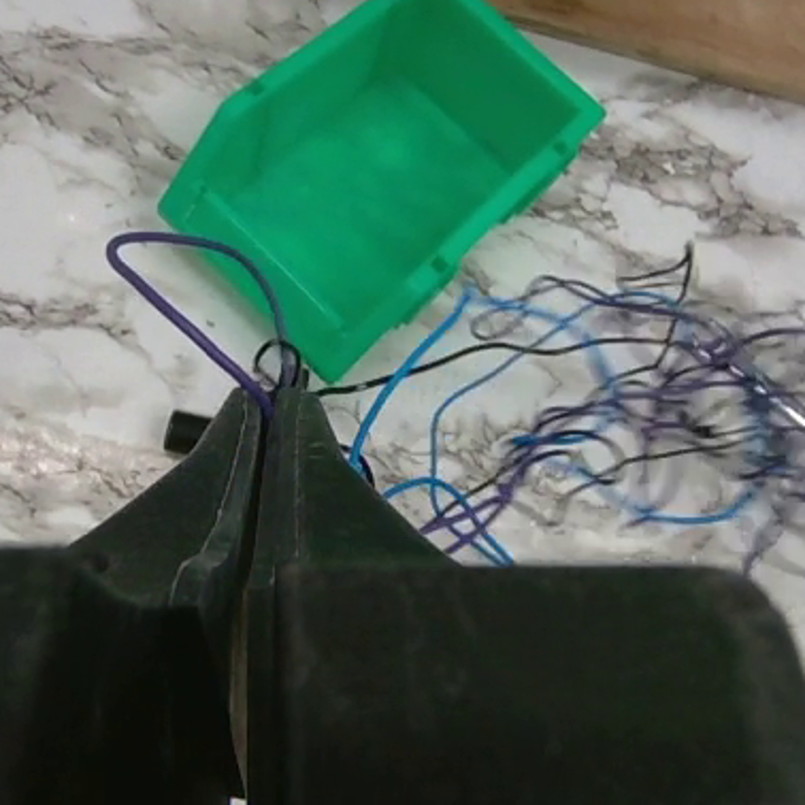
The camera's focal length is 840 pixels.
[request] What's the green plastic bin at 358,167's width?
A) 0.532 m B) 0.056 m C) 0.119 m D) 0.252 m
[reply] C
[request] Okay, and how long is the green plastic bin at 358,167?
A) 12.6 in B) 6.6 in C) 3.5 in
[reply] B
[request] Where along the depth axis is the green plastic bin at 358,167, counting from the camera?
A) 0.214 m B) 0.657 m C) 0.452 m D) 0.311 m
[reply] C
